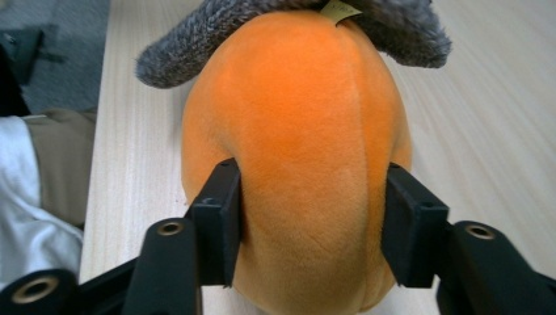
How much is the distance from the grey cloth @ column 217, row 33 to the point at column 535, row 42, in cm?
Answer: 40 centimeters.
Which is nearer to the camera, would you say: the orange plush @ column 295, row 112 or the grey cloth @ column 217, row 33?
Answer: The orange plush.
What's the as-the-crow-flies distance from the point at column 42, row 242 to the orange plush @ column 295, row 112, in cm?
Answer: 26 centimeters.
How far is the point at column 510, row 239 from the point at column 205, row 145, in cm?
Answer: 22 centimeters.
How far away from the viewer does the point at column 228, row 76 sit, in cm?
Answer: 9 centimeters.
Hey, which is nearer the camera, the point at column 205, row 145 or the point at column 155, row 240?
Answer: The point at column 155, row 240.
